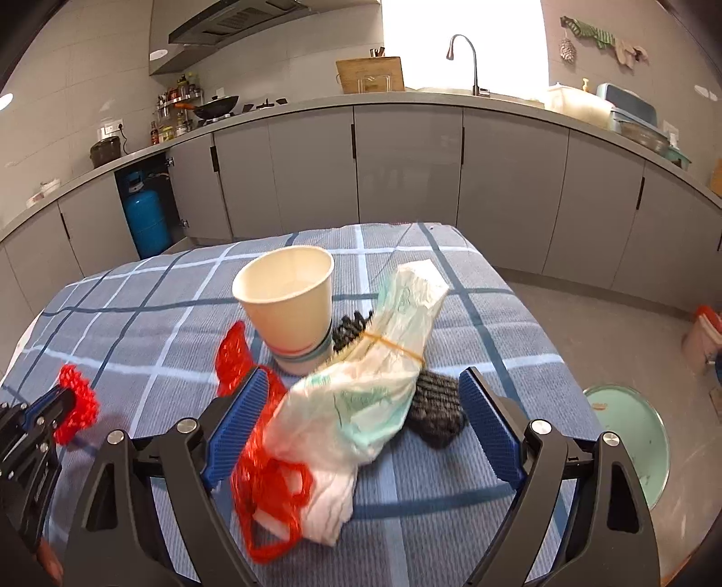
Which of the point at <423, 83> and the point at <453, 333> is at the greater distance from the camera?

The more distant is the point at <423, 83>.

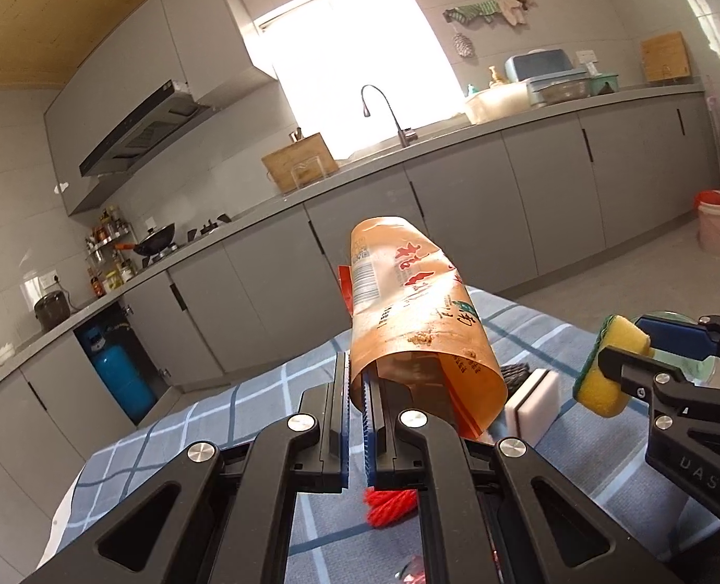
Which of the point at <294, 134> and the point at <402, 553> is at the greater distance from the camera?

The more distant is the point at <294, 134>.

